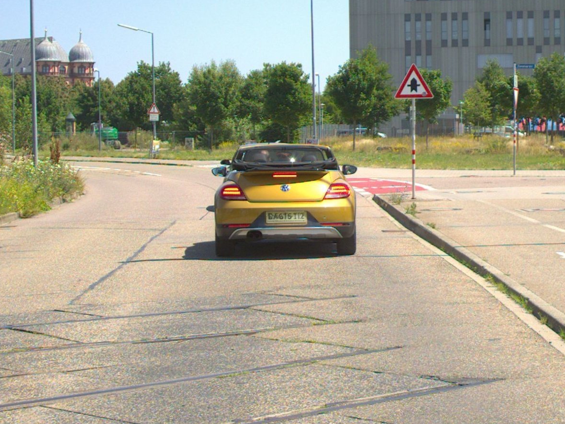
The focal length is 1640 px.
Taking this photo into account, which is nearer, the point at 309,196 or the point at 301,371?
the point at 301,371

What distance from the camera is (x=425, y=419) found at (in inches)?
353

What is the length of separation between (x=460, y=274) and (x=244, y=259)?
138 inches

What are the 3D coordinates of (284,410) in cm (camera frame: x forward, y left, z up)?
(937, -1, -112)

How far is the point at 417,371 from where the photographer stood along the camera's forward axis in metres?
10.8

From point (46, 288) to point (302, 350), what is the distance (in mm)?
5865

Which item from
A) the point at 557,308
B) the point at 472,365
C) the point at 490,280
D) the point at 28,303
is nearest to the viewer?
the point at 472,365

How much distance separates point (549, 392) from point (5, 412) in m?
3.18

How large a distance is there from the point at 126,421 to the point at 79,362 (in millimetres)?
2280

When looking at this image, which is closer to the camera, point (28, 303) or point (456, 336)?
point (456, 336)

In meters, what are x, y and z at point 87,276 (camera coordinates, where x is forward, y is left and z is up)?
(18.57, 2.19, -0.72)

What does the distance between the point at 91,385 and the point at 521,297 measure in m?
5.91

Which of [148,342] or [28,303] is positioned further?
[28,303]

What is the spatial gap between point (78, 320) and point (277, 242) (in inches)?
249

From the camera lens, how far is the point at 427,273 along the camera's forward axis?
1804cm

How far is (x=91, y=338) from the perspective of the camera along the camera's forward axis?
12692mm

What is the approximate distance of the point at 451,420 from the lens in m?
8.85

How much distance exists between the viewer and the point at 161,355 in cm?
1175

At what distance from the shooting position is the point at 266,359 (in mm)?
11434

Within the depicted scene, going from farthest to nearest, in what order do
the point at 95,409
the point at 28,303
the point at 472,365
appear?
the point at 28,303, the point at 472,365, the point at 95,409

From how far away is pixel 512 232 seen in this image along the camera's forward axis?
918 inches

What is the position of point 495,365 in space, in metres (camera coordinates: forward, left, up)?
(10.84, -1.41, -1.01)

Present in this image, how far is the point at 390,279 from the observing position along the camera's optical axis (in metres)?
17.2
